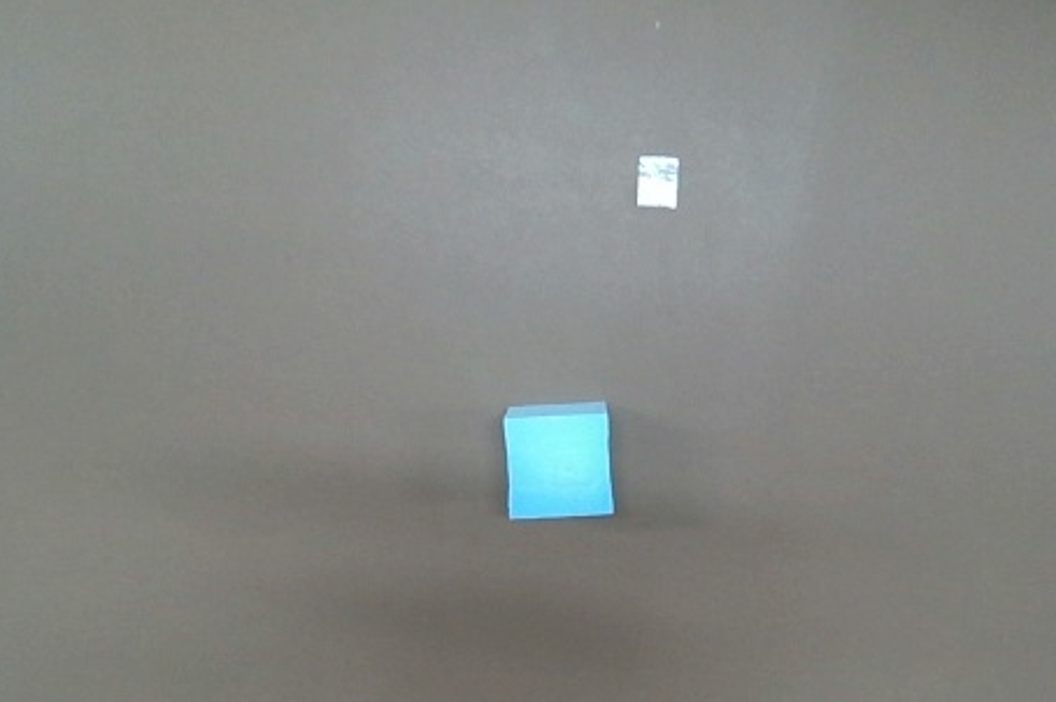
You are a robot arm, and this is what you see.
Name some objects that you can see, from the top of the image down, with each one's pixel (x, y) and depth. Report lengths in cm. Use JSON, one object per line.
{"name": "small white paper piece", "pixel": [657, 175], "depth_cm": 55.2}
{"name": "blue cube", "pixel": [557, 454], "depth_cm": 52.7}

